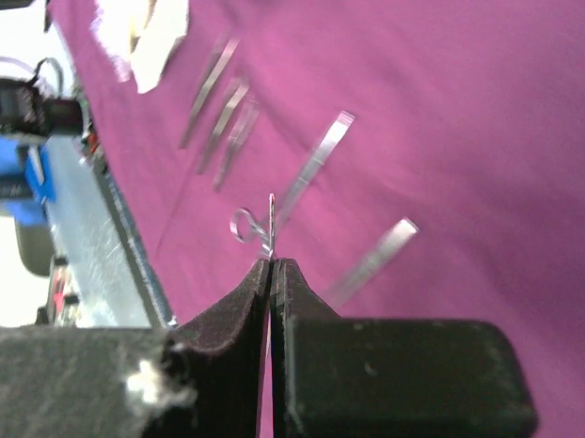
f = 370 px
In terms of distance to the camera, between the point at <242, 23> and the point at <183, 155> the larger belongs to the point at <183, 155>.
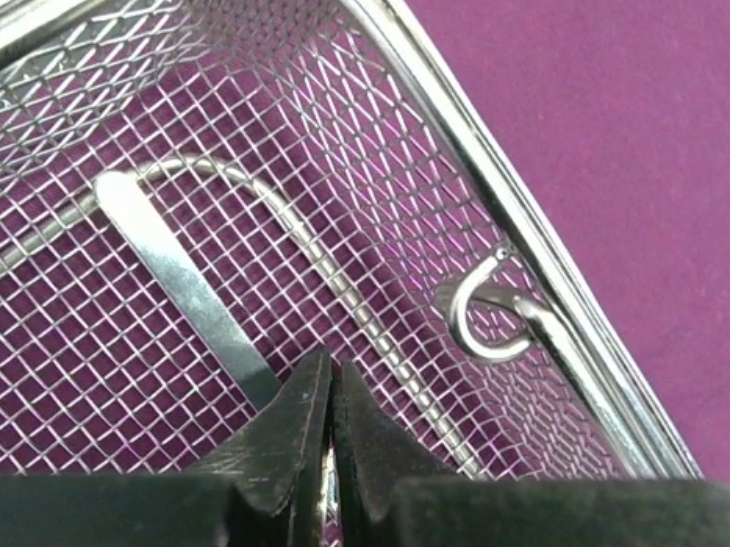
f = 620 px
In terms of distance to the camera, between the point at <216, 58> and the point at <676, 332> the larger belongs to the point at <676, 332>.
